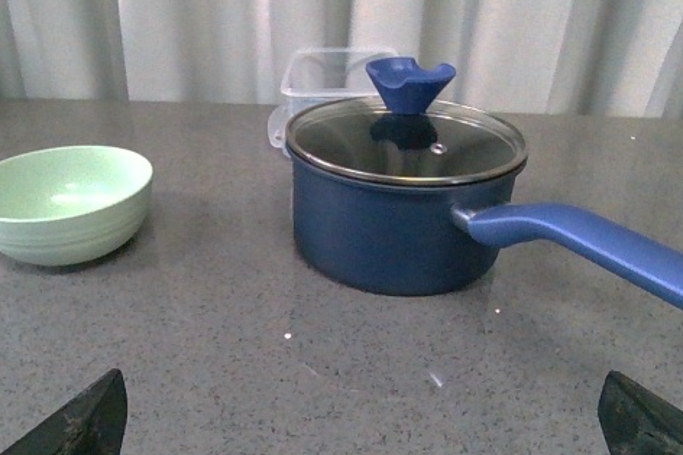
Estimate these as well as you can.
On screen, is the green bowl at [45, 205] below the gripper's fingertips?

no

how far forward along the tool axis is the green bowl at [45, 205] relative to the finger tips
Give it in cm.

34.9 centimeters

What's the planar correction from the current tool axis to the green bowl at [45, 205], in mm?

220 millimeters to the left; 128 millimeters down

